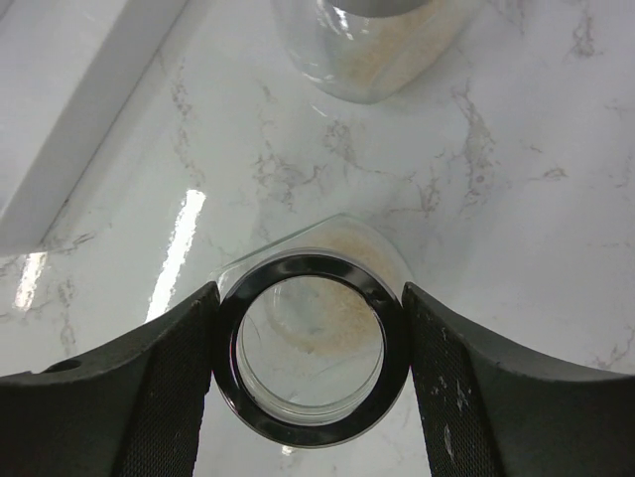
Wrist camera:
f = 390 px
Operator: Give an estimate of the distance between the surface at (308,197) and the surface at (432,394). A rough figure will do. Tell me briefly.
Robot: Just about 6 in.
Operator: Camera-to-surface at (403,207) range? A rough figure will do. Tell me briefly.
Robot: 9 in.
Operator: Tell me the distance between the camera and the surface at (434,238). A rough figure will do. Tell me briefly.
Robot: About 9 in from the camera.
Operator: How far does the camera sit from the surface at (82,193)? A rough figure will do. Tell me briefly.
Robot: Maybe 10 in.
